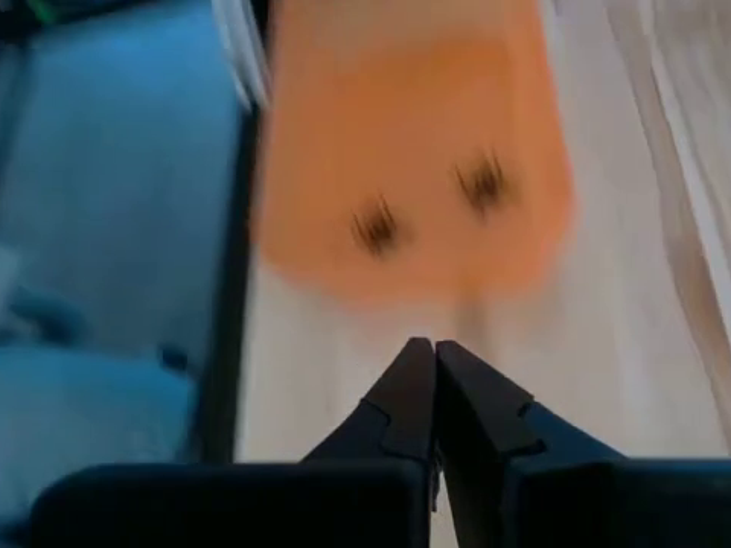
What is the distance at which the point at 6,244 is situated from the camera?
1524 millimetres

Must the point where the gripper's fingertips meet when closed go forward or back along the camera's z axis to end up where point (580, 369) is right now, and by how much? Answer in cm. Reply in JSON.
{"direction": "forward", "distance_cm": 10.5}

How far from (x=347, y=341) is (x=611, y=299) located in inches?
5.03

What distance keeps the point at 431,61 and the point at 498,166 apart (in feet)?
0.287

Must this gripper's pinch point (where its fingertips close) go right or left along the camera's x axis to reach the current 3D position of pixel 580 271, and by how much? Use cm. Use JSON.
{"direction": "right", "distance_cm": 8.6}

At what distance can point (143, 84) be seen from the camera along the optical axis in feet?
5.246

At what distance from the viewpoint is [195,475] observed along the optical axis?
0.114 ft

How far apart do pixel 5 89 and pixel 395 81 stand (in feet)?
6.838

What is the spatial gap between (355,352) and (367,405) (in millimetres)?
177

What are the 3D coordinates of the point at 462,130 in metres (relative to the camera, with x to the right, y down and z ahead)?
(0.055, -0.081, 0.274)

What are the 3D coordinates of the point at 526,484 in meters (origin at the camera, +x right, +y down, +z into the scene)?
(0.018, 0.023, 0.053)

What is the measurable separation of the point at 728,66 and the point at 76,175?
1.696m

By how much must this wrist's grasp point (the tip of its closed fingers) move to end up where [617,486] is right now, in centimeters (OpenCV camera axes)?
(0.2, -0.3, -7.3)

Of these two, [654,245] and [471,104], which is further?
[471,104]

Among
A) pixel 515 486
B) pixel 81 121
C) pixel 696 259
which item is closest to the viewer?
pixel 515 486

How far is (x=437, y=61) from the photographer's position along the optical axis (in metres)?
0.297

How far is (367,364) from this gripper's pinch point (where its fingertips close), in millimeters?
139

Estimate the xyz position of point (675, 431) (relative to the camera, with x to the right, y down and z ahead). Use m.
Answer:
(0.127, 0.065, 0.194)

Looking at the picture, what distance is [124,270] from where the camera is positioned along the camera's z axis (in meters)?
1.338

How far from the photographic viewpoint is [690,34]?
25.5 centimetres

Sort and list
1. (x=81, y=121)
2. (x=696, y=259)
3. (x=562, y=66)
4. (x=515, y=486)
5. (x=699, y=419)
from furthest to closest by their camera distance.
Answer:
(x=81, y=121)
(x=562, y=66)
(x=696, y=259)
(x=699, y=419)
(x=515, y=486)

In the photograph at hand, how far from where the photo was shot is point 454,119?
10.98 inches

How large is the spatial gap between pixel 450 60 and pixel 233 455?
0.253 m

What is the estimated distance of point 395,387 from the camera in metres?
0.079

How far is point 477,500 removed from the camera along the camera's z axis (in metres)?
0.070

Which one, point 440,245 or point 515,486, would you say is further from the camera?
point 440,245

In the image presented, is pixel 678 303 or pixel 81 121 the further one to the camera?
pixel 81 121
